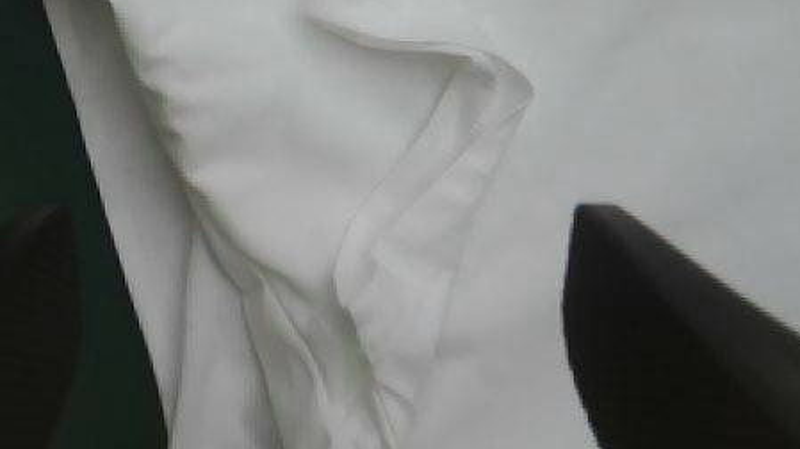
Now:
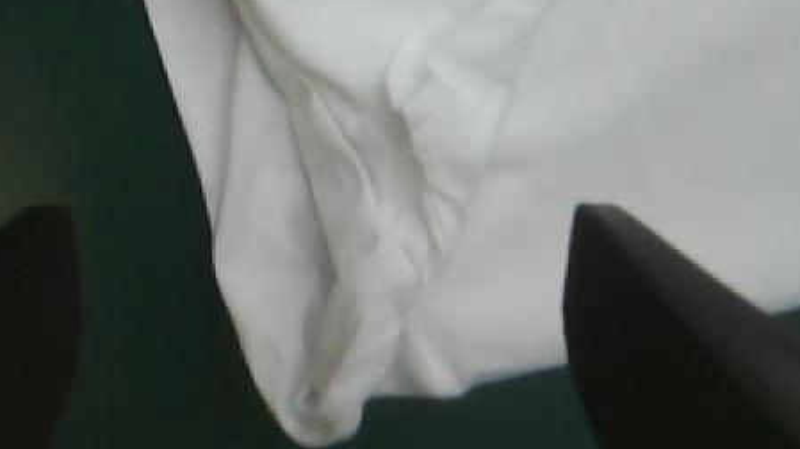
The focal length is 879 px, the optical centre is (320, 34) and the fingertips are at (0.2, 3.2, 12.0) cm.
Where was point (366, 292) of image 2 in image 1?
out of view
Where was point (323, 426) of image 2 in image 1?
out of view
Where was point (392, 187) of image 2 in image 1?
[343, 385]
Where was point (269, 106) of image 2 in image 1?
[224, 297]
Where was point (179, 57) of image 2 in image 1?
[134, 252]
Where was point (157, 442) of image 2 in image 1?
out of view
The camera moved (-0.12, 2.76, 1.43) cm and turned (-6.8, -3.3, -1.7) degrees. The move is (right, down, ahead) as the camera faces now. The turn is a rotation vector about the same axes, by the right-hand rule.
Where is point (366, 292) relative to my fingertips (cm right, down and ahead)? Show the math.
In image 1: out of view, so can't triangulate
Depth by eye ~ 28.6 cm
Right of the camera = (x - centre x) * depth / focal length = (366 - 320) * 28.6 / 879 = 1.5 cm
Down from the camera = (y - centre y) * depth / focal length = (292 - 34) * 28.6 / 879 = 8.4 cm
From the fingertips = (right, down, depth) - fingertips = (1.5, 8.4, 28.6) - (0.2, 3.2, 12.0) = (1.3, 5.2, 16.6) cm
If I closed now, would that point be between the fingertips? no
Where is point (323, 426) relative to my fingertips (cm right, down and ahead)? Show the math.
In image 1: out of view, so can't triangulate
Depth by eye ~ 27.7 cm
Right of the camera = (x - centre x) * depth / focal length = (323 - 320) * 27.7 / 879 = 0.1 cm
Down from the camera = (y - centre y) * depth / focal length = (426 - 34) * 27.7 / 879 = 12.4 cm
From the fingertips = (right, down, depth) - fingertips = (0.1, 12.4, 27.7) - (0.2, 3.2, 12.0) = (-0.1, 9.2, 15.7) cm
If I closed now, would that point be between the fingertips? no
